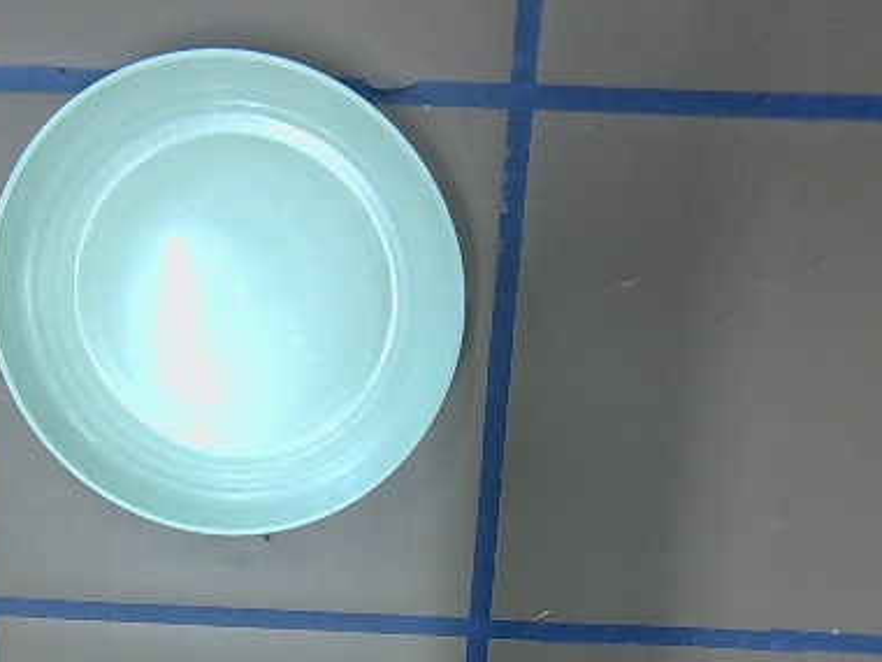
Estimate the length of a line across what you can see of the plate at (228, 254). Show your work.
Real size ≈ 19.6 cm
Edges: (225, 49), (225, 533)
Size in the image = 533 − 49 = 484 px
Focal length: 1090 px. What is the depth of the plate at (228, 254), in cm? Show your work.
Distance = focal length × real size / size in the image = 1090 × 19.6 / 484 = 44.1 cm
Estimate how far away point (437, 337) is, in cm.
45.2
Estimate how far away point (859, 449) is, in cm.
48.0
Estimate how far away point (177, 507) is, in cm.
47.5
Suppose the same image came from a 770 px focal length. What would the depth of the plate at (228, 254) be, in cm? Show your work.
Distance = focal length × real size / size in the image = 770 × 19.6 / 484 = 31.2 cm
